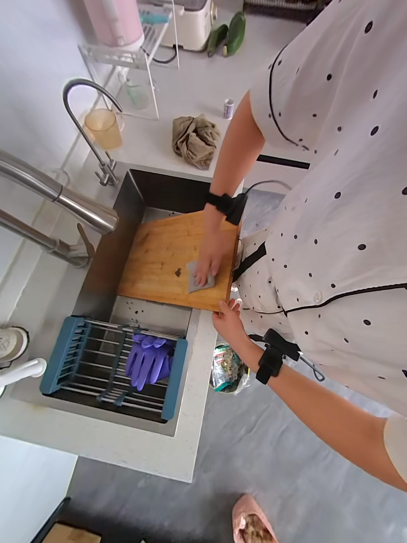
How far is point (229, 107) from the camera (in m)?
0.65
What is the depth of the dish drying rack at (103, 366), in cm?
51.3
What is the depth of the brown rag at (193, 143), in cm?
62.3
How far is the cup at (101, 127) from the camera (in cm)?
61.8
